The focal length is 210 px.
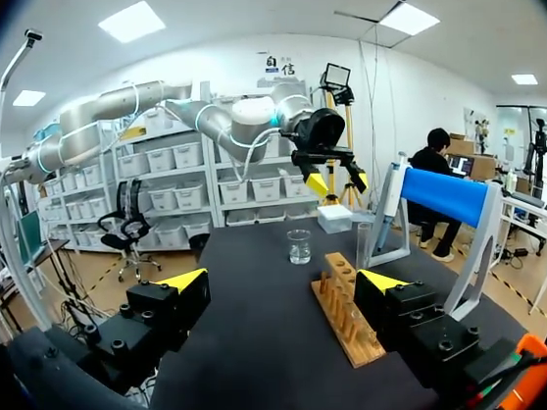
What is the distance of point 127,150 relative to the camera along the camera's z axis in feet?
6.999

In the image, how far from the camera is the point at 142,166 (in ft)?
6.101

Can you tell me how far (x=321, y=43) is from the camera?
2088 millimetres

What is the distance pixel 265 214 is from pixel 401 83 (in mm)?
2806

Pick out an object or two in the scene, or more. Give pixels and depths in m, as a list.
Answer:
- rack [347, 314]: 0.310 m

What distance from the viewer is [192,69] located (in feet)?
6.782

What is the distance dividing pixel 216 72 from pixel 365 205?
2669mm

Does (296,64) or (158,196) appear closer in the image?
(158,196)

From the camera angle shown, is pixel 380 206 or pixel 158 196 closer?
pixel 380 206

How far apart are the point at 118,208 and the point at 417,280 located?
2445 mm

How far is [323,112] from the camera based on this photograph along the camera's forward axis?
341 mm

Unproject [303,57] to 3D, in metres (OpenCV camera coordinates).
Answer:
(0.360, -1.885, 2.136)

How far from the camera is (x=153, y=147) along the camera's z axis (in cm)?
219.6

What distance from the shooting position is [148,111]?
5.618 feet

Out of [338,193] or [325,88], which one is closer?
[325,88]

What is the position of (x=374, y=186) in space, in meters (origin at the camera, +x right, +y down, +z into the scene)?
(1.426, -0.252, 2.662)

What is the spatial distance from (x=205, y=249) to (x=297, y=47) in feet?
8.695

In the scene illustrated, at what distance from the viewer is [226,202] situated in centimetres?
204.8
